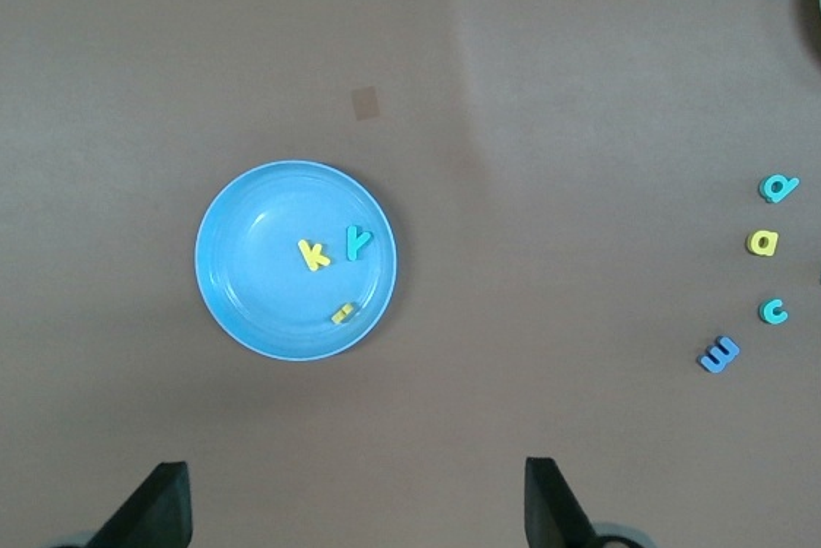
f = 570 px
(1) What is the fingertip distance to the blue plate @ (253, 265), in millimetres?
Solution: 432 mm
